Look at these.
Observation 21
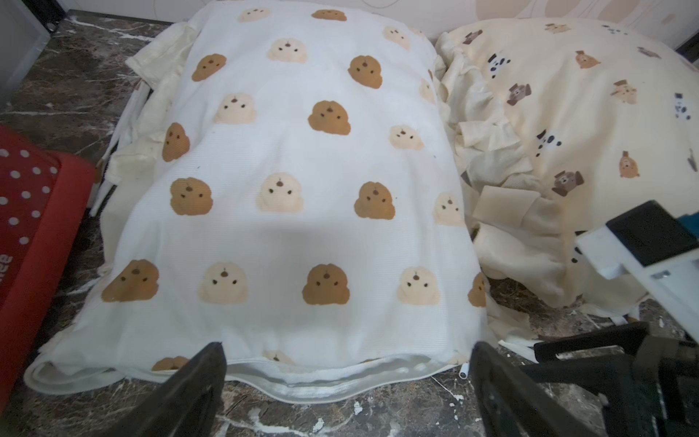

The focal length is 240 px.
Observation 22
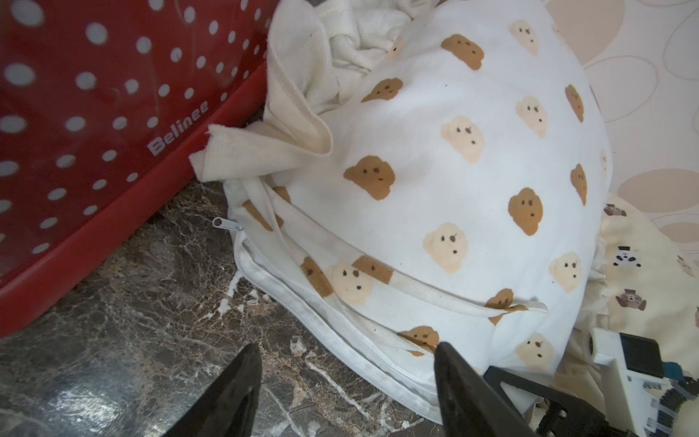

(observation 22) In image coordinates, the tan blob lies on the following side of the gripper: right.
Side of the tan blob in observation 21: left.
